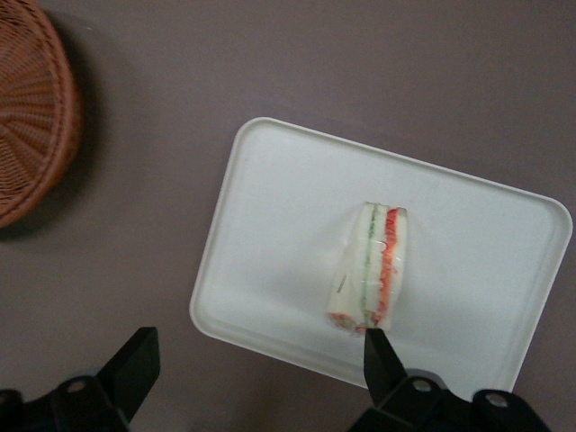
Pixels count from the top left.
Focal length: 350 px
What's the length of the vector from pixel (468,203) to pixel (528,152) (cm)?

8.3

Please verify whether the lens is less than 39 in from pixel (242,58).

Yep

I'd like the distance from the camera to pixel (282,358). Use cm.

41.5

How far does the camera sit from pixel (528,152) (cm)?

37.3

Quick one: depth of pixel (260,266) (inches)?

16.2

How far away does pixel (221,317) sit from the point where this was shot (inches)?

16.5

